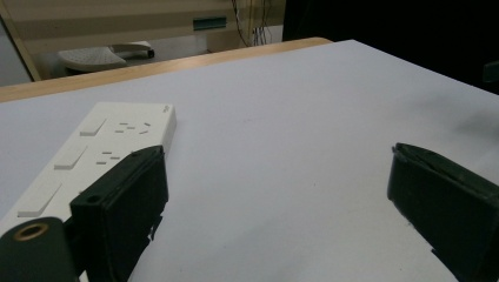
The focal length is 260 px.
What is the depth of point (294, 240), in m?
0.201
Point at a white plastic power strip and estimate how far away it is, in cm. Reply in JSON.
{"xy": [124, 127], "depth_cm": 25.4}
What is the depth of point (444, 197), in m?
0.070
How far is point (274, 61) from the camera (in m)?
0.478
